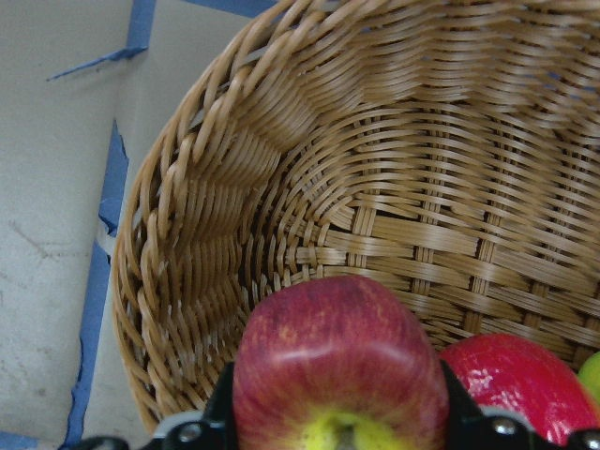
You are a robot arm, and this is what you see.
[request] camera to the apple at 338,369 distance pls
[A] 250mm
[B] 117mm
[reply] B
